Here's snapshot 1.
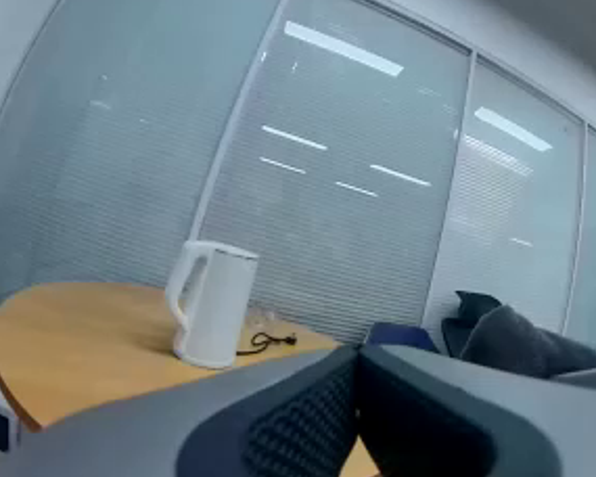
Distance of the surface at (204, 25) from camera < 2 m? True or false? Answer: true
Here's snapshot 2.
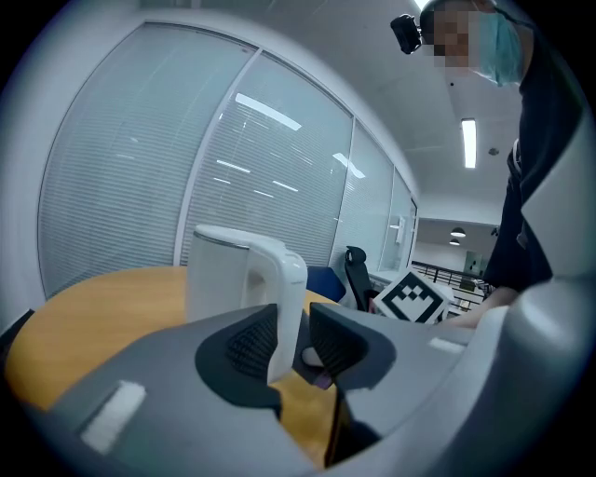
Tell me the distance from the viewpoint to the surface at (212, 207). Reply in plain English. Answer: Around 0.68 m.
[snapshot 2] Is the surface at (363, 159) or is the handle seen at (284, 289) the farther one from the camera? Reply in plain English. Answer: The surface at (363, 159) is the farther one.
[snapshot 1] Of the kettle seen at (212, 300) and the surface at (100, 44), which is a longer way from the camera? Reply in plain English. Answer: Probably the surface at (100, 44).
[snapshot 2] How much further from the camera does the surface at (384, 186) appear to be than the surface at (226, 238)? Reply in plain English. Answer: Just about 1.54 m.
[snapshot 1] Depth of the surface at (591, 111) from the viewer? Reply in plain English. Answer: Close to 1.49 m.
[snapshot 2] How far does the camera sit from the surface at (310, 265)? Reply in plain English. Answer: It's about 1.08 m away.
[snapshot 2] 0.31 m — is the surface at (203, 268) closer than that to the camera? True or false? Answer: true
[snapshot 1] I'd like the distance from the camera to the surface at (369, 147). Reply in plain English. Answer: Estimated at 1.38 m.
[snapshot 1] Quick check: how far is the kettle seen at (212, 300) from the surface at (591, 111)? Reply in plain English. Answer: The distance is about 2.54 m.
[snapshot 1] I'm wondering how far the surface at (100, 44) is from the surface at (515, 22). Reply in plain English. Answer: That's roughly 2.47 m.
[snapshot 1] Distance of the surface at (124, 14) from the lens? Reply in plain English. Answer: About 1.31 m.
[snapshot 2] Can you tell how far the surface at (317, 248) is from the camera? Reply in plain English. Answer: Approximately 1.12 m.
